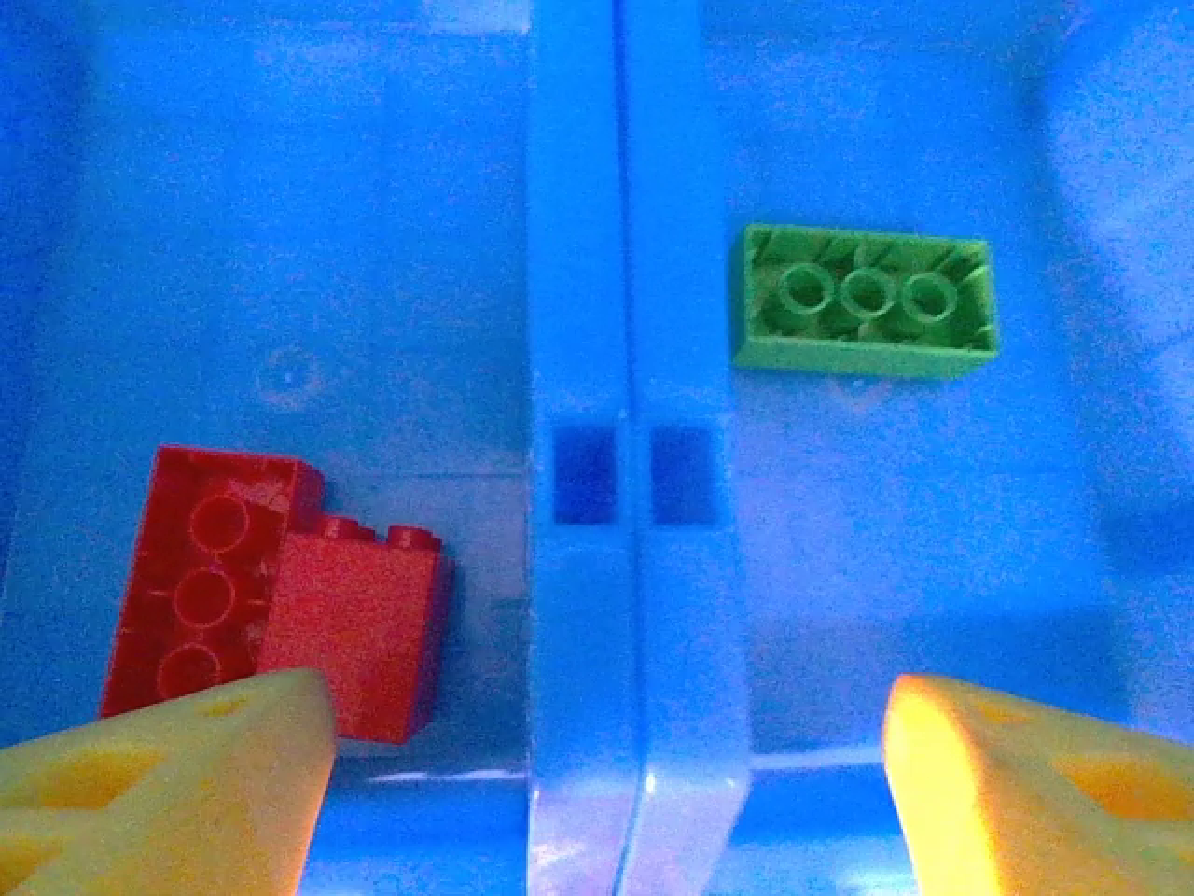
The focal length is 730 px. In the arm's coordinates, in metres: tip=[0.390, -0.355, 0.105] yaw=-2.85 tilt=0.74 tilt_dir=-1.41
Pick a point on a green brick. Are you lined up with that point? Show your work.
Green brick: at (864, 299)
Going straight down, the gripper lands at: (606, 713)
Offset right in the picture ≈ 0.074 m
Offset up in the picture ≈ 0.094 m
Picture right, in the arm's axes = (cos(yaw), sin(yaw)) = (cos(-2.85), sin(-2.85)) = (-0.958, -0.287)
Picture up, in the arm's axes = (-sin(yaw), cos(yaw)) = (0.287, -0.958)
Move = offset right × picture right + offset up × picture up = 0.074 × (-0.958, -0.287) + 0.094 × (0.287, -0.958) = (-0.044, -0.111) m
Target = tip + move = (0.390, -0.355) + (-0.044, -0.111) = (0.346, -0.466) m
Distance to move = √((-0.044)² + (-0.111)²) = 0.119 m
Lined up (within 0.02 m)? 0.119 ≥ 0.02, so no
